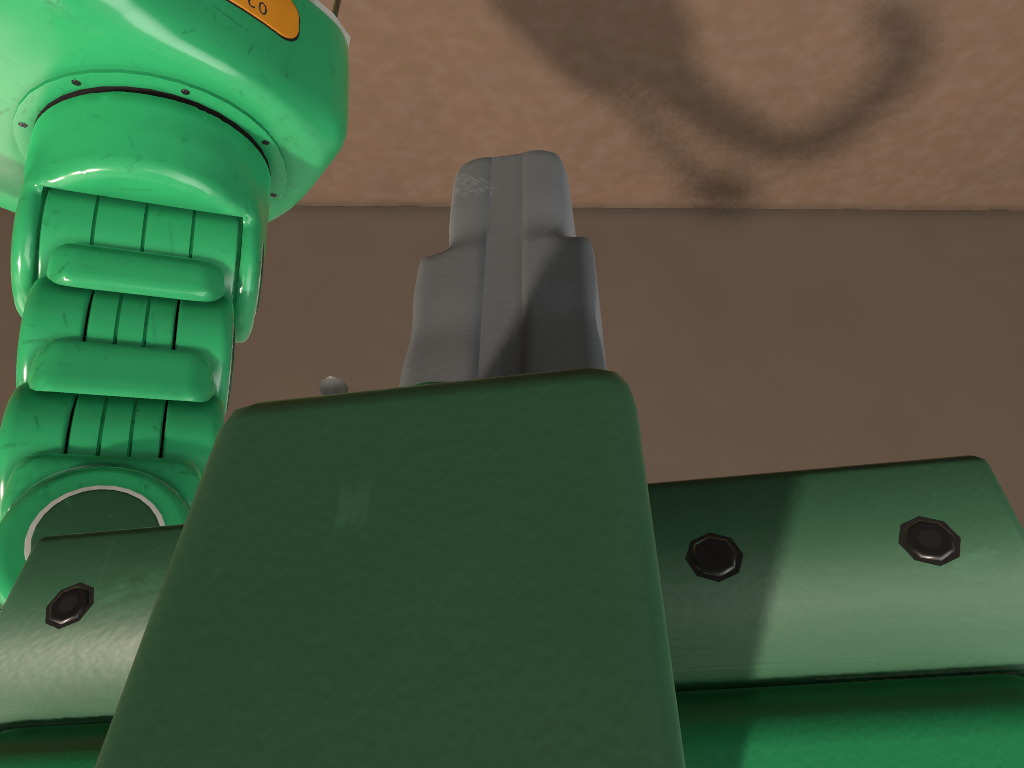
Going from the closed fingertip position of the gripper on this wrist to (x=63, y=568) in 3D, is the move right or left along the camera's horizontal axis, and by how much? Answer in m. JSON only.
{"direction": "left", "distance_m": 0.047}

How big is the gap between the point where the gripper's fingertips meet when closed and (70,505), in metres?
0.365

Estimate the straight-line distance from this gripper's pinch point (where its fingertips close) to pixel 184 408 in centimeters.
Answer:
39.6

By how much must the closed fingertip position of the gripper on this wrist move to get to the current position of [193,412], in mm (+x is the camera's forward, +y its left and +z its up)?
(335, 199, -50)

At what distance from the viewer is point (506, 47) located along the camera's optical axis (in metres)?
1.682

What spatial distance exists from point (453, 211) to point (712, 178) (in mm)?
2182

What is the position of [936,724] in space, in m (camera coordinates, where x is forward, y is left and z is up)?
(0.056, -0.030, -0.024)

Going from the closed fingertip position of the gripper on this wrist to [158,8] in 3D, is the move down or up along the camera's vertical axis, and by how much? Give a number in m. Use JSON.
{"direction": "up", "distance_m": 0.209}

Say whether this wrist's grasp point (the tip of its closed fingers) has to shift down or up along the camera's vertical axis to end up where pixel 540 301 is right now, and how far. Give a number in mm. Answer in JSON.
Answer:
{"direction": "down", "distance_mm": 21}

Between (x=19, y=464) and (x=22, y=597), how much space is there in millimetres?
422

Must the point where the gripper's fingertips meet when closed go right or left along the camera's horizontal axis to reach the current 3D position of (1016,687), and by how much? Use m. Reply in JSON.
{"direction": "right", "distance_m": 0.035}

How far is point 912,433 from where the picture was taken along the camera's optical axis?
2116mm

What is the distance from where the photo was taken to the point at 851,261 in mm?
2296

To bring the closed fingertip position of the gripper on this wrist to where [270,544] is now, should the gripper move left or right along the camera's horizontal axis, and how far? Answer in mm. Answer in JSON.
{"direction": "left", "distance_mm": 17}

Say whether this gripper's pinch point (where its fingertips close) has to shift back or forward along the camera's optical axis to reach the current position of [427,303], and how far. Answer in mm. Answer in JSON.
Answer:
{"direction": "back", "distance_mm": 39}

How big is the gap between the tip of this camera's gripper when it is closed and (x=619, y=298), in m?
2.049

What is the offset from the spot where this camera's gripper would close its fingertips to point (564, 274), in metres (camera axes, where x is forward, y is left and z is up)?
(-0.039, -0.006, -0.017)

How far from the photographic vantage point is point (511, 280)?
11.8 centimetres

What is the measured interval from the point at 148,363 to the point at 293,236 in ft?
5.684

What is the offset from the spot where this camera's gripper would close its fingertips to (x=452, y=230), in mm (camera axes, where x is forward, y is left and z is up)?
(-23, 11, -7)
